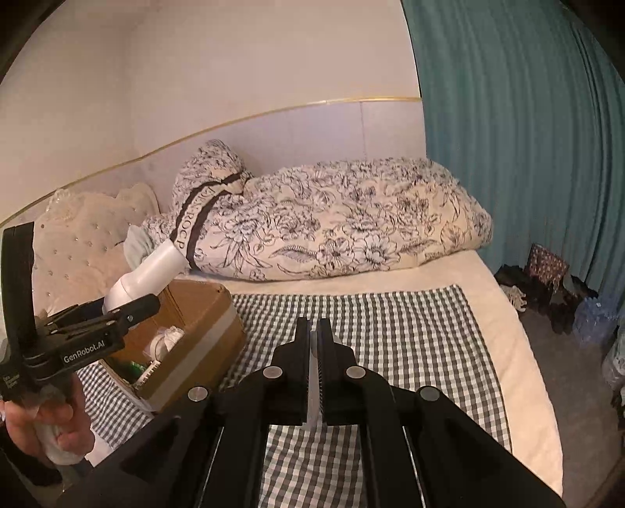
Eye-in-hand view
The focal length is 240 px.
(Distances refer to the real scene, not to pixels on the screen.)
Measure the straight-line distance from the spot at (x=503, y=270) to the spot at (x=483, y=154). Around 0.85 meters, point to point.
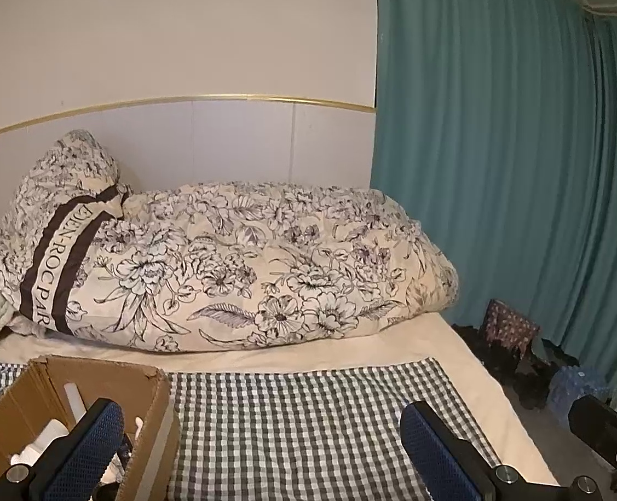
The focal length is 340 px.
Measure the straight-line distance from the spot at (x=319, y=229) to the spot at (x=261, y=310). Around 0.32 meters, point to point.
